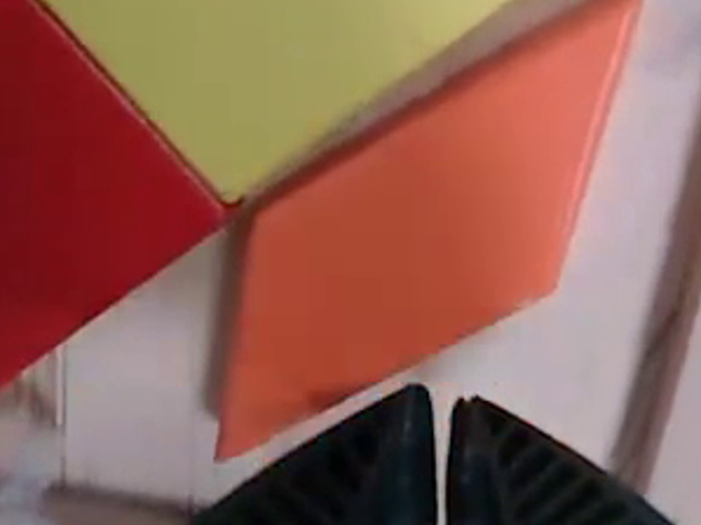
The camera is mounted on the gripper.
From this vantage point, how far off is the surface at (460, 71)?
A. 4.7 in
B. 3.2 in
A
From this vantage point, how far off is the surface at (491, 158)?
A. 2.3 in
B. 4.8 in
B
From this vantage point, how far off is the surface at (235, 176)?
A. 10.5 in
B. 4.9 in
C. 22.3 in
B
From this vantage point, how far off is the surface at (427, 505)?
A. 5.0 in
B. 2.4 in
A
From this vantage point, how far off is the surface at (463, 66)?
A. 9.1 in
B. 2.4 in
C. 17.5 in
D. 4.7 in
D
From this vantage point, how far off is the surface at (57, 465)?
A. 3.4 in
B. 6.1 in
B
